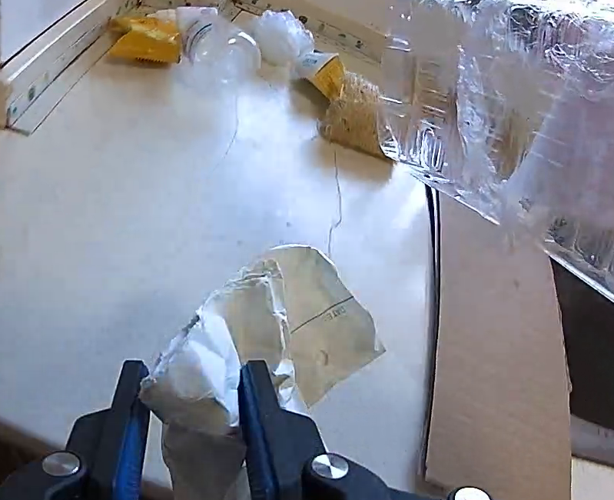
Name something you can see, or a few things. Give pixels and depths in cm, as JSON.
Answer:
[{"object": "crumpled white bag", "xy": [227, 391], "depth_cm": 10.8}, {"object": "white wad", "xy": [285, 33], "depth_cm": 44.3}, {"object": "yellow wrapper", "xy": [143, 38], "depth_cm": 35.4}]

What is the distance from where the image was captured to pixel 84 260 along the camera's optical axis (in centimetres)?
24.2

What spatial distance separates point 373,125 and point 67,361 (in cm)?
31.5

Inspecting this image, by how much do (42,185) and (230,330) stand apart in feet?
0.66

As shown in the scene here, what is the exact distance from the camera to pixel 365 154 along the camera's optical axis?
43.0 cm

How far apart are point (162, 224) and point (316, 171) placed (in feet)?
0.48

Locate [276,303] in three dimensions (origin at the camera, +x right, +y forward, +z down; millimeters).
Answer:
(-9, 140, 16)

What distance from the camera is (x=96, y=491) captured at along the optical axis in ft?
0.22

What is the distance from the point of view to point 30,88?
0.919 feet

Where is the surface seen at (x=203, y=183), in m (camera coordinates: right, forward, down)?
(-0.070, 0.318, -0.046)

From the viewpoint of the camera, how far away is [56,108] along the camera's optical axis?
0.990 feet

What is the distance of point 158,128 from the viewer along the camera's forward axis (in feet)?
1.09

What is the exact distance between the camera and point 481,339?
339 mm

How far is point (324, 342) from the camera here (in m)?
0.15

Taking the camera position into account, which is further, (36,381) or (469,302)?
(469,302)

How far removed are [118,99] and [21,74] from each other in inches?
3.42

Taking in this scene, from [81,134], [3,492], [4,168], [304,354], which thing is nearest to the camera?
[3,492]

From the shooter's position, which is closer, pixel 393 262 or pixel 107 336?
pixel 107 336
